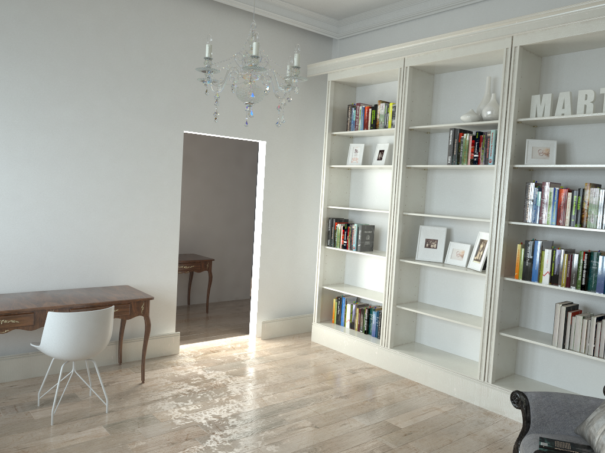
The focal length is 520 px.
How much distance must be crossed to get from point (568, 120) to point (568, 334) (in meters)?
1.45

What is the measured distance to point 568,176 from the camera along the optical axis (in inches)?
149

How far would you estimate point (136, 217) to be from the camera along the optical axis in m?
4.46

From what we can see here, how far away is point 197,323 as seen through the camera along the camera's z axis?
5792 millimetres

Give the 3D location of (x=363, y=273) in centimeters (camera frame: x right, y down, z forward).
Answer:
(62, 48, 534)

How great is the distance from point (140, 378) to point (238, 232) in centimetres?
322

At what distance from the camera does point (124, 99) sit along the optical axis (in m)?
4.30

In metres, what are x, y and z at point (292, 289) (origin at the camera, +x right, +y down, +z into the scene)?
(-0.11, 0.68, 5.63)

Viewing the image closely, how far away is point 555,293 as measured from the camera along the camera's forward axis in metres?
3.85

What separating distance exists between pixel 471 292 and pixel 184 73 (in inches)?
123

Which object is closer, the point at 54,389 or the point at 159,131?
the point at 54,389

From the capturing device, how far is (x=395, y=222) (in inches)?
179

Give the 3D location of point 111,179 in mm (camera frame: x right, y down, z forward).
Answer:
(-1566, -390, 4293)

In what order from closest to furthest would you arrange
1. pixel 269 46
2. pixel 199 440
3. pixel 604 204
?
pixel 199 440 → pixel 604 204 → pixel 269 46

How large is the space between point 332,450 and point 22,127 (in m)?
3.13

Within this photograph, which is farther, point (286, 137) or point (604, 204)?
point (286, 137)

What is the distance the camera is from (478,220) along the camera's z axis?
13.0 feet

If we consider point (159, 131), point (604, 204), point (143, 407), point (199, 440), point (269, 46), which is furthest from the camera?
point (269, 46)

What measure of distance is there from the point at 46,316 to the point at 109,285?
0.88 meters

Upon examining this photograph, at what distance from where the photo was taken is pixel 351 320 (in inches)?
203

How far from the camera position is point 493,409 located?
381cm

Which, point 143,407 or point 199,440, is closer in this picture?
point 199,440

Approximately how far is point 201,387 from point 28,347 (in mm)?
1362
